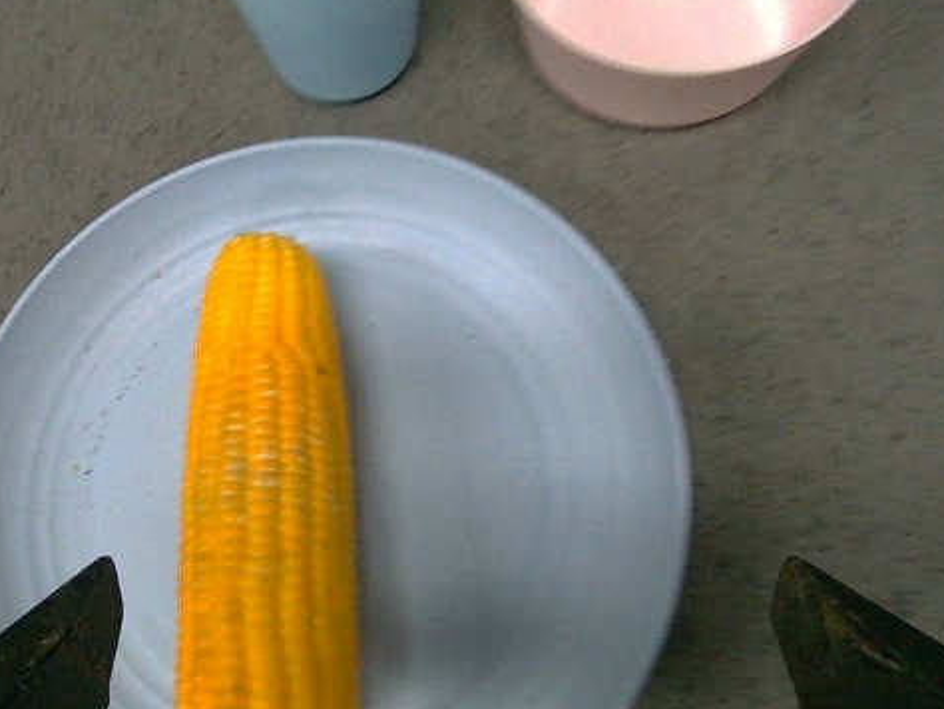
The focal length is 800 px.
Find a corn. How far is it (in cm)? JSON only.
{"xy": [269, 660], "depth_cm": 19.4}
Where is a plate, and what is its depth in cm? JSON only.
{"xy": [526, 488], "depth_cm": 24.4}
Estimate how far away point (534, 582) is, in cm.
23.5
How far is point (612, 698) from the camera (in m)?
0.207
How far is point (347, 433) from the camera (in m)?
0.236
